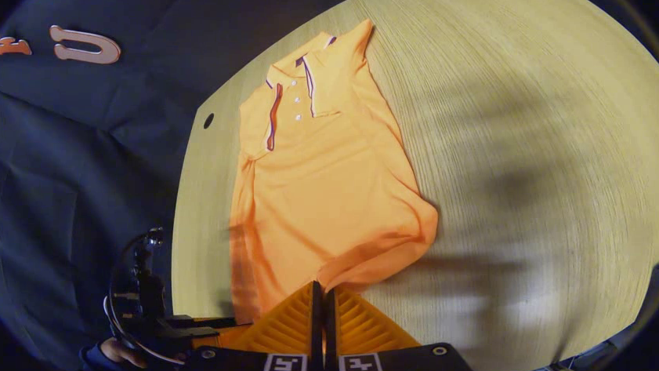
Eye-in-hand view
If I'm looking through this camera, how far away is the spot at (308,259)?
The depth is 28.7 cm.
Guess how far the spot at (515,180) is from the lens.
Roughly 18.6 cm from the viewpoint.
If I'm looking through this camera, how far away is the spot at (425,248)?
21.1 cm or so.
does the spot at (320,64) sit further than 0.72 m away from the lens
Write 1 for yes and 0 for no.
0
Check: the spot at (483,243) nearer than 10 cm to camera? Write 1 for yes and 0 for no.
0
